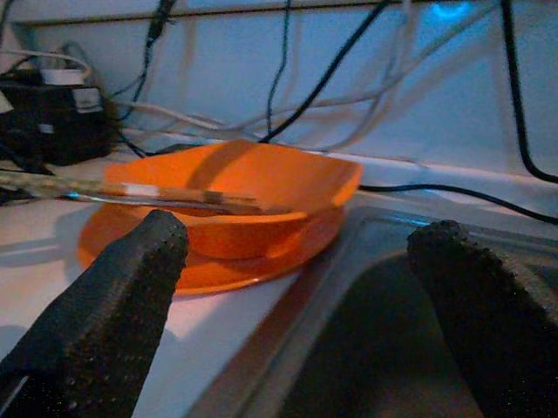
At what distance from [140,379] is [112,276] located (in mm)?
23

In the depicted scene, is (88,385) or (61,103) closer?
(88,385)

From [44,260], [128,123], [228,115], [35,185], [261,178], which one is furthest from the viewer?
[128,123]

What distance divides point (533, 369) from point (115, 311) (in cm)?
7.5

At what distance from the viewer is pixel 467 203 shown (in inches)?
14.50

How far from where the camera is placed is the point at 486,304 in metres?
0.072

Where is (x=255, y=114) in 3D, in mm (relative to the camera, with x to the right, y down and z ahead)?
(-27, -116, 452)

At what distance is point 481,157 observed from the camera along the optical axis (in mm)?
361

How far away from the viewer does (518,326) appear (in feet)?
0.212

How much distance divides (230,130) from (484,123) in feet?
0.987

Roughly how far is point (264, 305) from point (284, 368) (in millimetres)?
52

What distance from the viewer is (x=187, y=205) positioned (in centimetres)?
27.2

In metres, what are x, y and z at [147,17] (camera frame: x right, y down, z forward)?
(-0.177, -0.259, 0.483)

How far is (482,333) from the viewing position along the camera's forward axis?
7.3 cm

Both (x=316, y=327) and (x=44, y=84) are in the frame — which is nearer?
(x=316, y=327)

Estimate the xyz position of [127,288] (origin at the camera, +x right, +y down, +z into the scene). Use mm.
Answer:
(-28, 16, 66)

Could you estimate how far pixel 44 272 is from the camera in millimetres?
262

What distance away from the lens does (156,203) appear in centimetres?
24.9

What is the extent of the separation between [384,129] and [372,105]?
30 mm

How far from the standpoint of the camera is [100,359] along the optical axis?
5.8cm

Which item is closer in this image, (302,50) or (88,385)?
(88,385)

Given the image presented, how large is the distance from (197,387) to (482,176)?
339 mm

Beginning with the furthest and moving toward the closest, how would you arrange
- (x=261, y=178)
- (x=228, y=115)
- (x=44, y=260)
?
(x=228, y=115) → (x=261, y=178) → (x=44, y=260)
